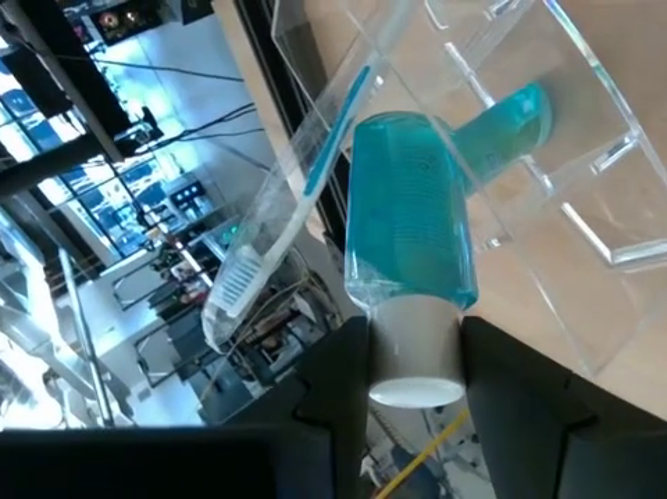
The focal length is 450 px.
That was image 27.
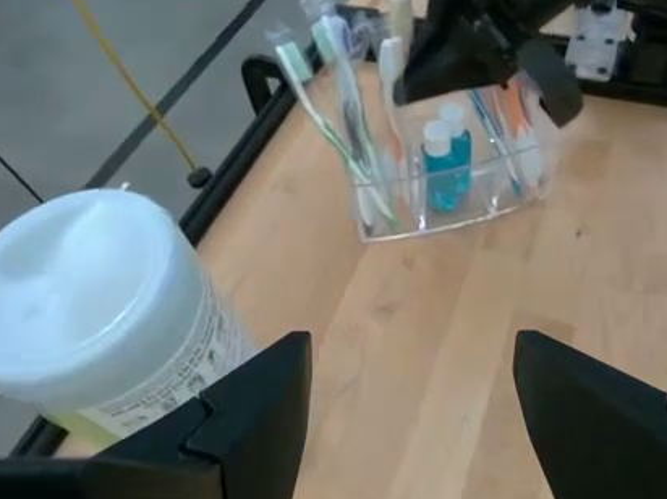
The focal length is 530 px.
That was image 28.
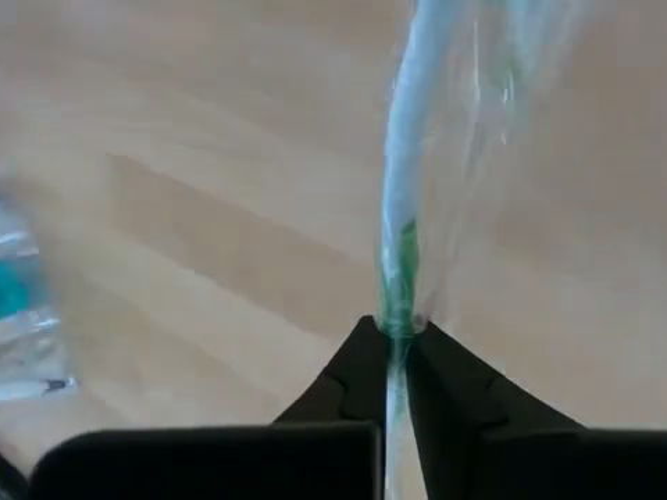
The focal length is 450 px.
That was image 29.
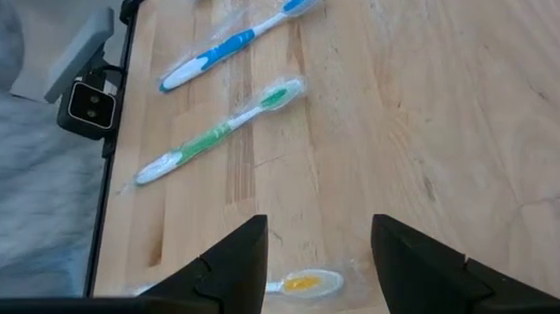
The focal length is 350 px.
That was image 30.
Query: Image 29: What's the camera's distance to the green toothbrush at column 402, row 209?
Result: 0.19 meters
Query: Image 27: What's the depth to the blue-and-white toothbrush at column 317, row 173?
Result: 0.20 meters
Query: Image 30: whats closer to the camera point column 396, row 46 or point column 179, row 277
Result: point column 179, row 277
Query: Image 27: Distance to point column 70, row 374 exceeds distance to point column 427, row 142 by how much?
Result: 4.63 meters
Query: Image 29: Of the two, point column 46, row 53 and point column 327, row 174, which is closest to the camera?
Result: point column 327, row 174
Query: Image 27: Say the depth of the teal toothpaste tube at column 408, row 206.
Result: 0.11 meters
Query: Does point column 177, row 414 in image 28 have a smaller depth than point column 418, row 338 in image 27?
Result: yes
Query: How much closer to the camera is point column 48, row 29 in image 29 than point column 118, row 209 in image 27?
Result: 4.33 meters
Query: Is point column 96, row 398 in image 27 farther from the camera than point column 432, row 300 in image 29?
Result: yes
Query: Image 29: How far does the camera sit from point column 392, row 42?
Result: 0.17 meters
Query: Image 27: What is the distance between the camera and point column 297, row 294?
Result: 4.46 meters
